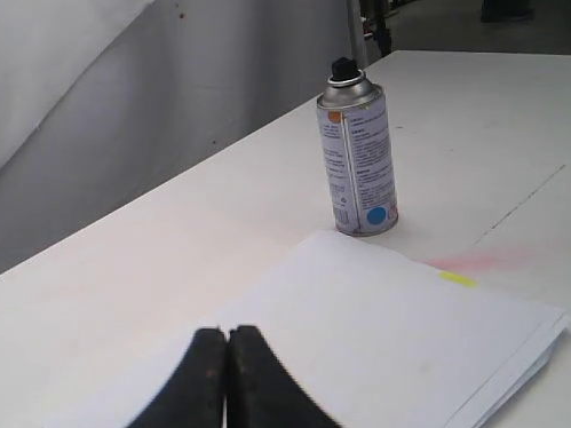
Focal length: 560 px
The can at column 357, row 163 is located 0.41 m from the end effector's fingertips.
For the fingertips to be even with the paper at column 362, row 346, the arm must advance 0.26 m.
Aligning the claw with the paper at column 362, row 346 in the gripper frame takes 0.10 m to the right and 0.15 m down.
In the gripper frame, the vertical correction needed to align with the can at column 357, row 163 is 0.04 m down.
